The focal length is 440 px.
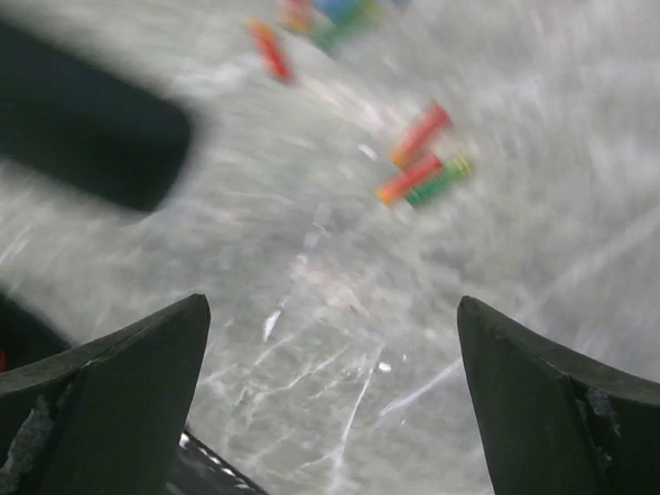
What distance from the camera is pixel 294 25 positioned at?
0.993 feet

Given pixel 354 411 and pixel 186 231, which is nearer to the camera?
pixel 354 411

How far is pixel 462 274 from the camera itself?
0.270 m

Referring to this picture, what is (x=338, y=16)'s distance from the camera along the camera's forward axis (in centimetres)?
29.0

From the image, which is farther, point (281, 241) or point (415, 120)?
point (281, 241)

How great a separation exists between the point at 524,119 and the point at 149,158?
0.213 metres

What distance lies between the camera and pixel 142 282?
14.11 inches

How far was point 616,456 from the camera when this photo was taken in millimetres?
59

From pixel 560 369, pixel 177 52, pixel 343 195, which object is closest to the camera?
pixel 560 369

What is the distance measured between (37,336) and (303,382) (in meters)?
0.259

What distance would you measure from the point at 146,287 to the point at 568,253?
1.006ft

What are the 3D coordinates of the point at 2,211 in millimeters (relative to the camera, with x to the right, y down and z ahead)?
(-301, -33, 413)

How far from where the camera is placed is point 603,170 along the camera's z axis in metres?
0.241

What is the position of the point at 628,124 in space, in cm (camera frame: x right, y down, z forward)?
(16.5, -6.8, 23.6)

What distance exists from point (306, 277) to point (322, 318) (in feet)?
0.100

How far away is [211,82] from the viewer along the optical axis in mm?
328

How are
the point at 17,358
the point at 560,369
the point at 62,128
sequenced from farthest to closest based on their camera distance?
the point at 17,358 → the point at 62,128 → the point at 560,369

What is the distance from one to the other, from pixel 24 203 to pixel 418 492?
0.406m

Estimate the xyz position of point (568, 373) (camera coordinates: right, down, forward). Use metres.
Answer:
(0.045, 0.024, 0.080)

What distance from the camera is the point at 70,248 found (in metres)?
0.385

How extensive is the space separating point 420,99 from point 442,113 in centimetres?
1.7

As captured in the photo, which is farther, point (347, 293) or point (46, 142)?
point (347, 293)

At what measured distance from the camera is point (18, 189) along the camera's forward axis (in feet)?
1.326
